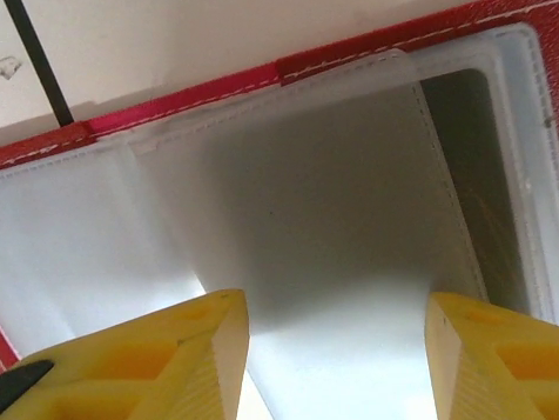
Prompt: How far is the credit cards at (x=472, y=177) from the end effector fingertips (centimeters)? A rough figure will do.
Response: My estimate: 4 cm.

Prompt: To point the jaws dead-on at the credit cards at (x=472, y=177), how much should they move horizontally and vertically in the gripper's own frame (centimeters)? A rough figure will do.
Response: It's 3 cm to the right and 3 cm up in the gripper's frame.

